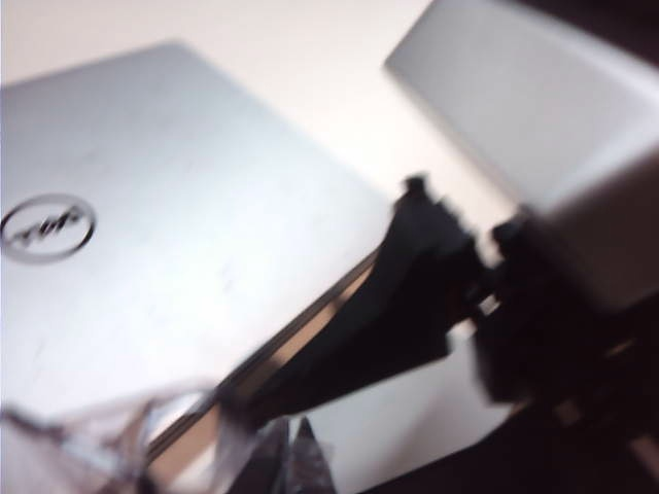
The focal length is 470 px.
<question>Please report the distance between the fingertips and the laptop lid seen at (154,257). Answer in cm. Number only.</question>
<answer>15.5</answer>
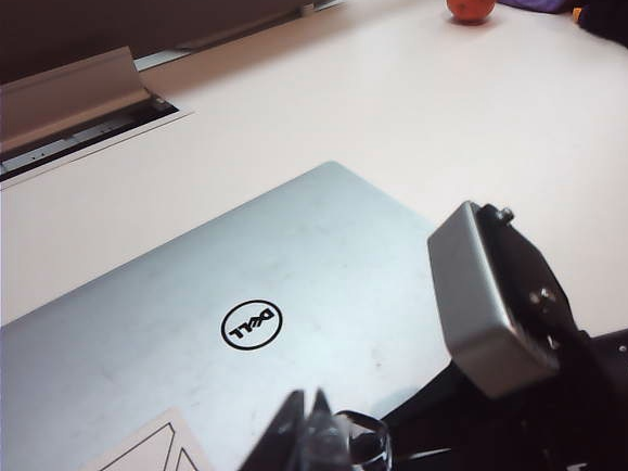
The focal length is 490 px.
<question>Please report the distance between the fingertips and the laptop. Answer in cm. Number only.</question>
<answer>26.8</answer>
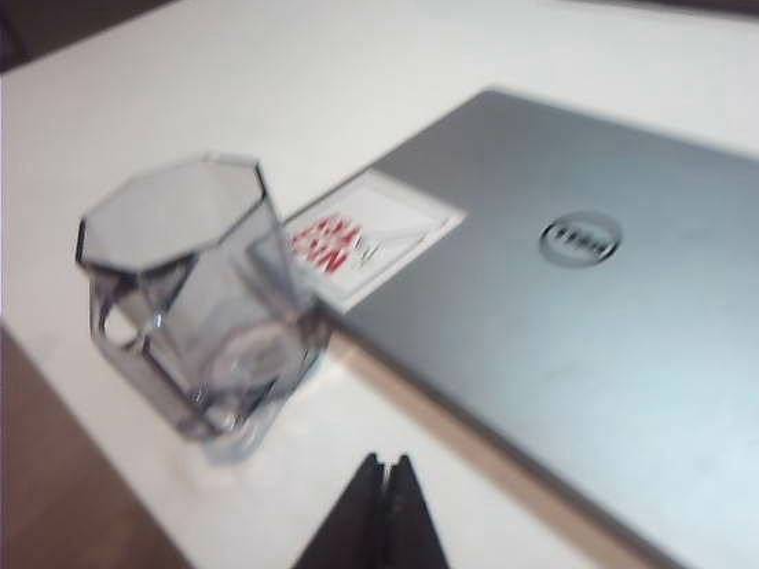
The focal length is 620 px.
<question>Please report the distance between the fingertips and the laptop seen at (646,337). Answer in cm. Number only.</question>
<answer>19.9</answer>
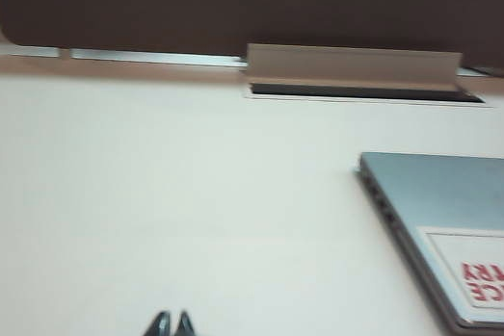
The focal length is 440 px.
<question>Please report the distance between the fingertips and the laptop seen at (450,228). Answer in cm. Number only.</question>
<answer>33.6</answer>
